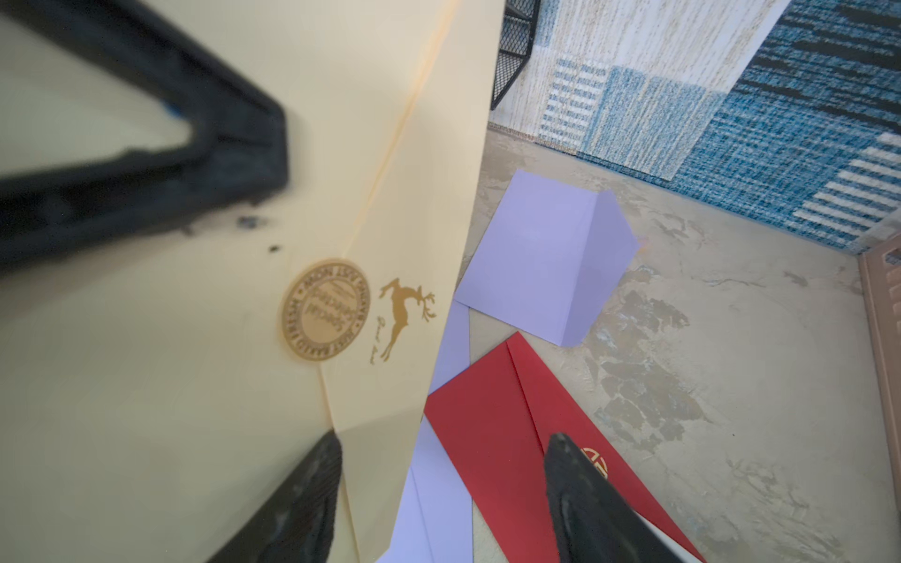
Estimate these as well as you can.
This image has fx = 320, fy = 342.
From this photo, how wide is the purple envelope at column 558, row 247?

15.1 cm

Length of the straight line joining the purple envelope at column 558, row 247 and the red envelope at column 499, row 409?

19.0 cm

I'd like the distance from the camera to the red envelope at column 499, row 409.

26.5 cm

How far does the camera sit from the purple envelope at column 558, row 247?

36.6 cm

